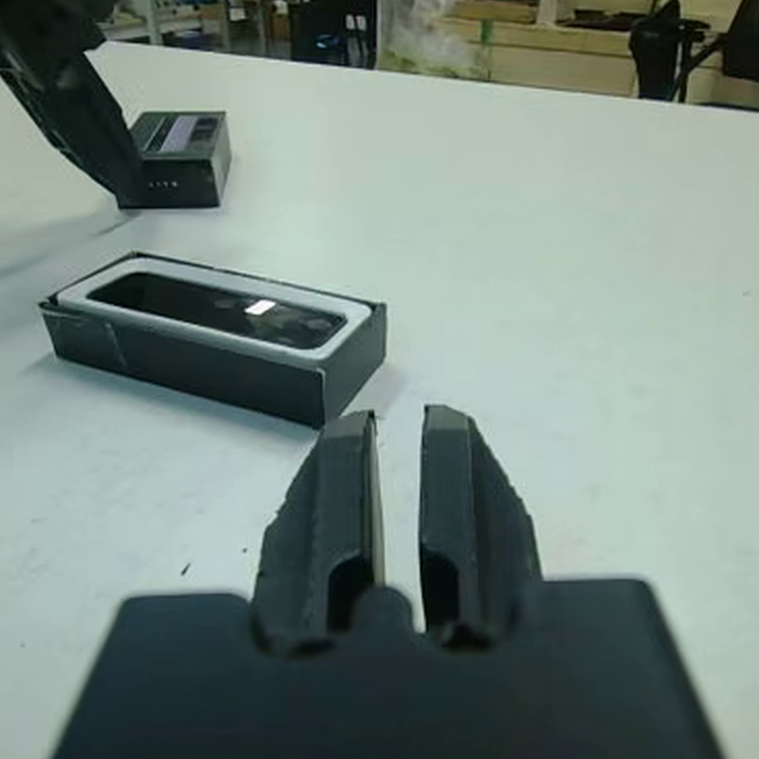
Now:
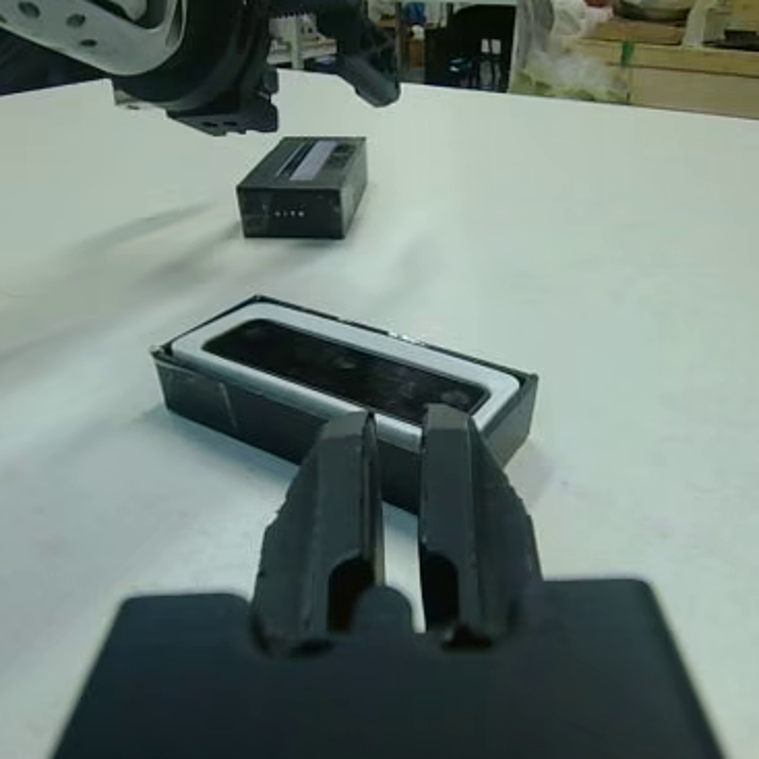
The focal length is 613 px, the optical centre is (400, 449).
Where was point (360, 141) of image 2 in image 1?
[221, 115]
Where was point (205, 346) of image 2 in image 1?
[89, 295]
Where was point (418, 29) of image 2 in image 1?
[281, 4]
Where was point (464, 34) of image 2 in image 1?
[328, 9]
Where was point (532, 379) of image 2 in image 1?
[381, 306]
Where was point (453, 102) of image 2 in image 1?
[316, 77]
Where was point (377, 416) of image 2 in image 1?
[252, 342]
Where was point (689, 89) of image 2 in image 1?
[546, 67]
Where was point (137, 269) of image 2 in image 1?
[9, 240]
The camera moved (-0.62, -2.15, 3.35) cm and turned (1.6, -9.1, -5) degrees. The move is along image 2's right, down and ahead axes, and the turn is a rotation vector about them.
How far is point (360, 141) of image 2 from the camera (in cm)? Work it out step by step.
Match in image 1: (221, 115)
Lens distortion: small
Corrected for the turn = (221, 115) rotated by (-1.6, 9.1, 5) degrees = (352, 137)
Shift in x = 352 - 360 = -8 px, too small to triangulate
Depth by eye: about 37.0 cm
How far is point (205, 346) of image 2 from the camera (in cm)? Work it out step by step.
Match in image 1: (89, 295)
Lens distortion: small
Corrected for the turn = (89, 295) rotated by (-1.6, 9.1, 5) degrees = (217, 301)
Shift in y = 301 - 346 = -45 px
Pixels from centre = 301 - 449 = -148 px
Depth = (focal length * move down - pixels from centre * move ahead) / shift = (613 * (-2.15) - (-148) * 3.35) / (-45) = (-1317.95 - (-495.8)) / (-45) = -822.15 / (-45) = 18.3 cm
